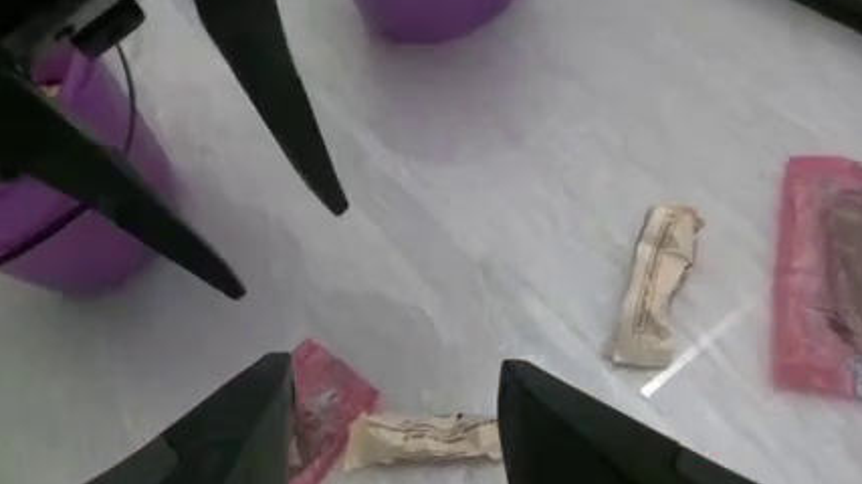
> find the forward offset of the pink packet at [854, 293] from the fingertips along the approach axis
About 0.154 metres along the axis.
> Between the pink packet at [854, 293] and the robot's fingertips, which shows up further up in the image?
In the image, the pink packet at [854, 293] appears further up.
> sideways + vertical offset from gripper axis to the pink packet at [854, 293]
It's 0.204 metres to the right and 0.049 metres down in the gripper's frame.
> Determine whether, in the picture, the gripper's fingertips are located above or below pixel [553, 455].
The gripper's fingertips appear above pixel [553, 455] in the picture.
